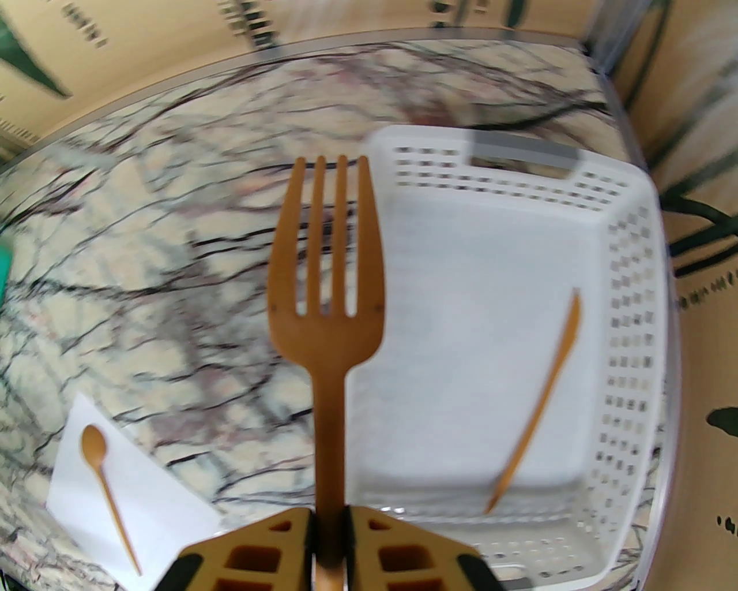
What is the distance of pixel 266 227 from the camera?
314mm

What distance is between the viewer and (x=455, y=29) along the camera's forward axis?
32.5 centimetres

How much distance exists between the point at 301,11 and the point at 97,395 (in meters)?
0.44

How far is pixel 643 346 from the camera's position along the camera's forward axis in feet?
0.63

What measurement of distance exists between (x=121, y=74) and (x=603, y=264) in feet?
1.77

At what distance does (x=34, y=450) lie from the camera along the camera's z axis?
0.33 meters

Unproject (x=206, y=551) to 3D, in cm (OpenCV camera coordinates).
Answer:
(-2.5, 4.9, 6.0)

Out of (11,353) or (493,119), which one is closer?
(493,119)

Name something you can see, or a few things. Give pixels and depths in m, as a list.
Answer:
- fork [327, 339]: 0.092 m
- white basket [633, 323]: 0.208 m
- knife [541, 404]: 0.255 m

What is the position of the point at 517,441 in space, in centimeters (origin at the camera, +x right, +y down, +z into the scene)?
(14.1, 10.9, 25.6)

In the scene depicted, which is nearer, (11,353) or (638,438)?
(638,438)

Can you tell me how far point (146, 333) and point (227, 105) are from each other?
0.23 meters

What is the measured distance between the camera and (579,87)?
0.28 meters

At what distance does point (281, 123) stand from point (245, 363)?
0.21m

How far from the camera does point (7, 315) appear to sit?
36.5 cm

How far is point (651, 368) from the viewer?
179 millimetres

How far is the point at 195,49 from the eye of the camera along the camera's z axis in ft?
1.12

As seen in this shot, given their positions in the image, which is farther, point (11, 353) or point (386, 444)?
point (11, 353)
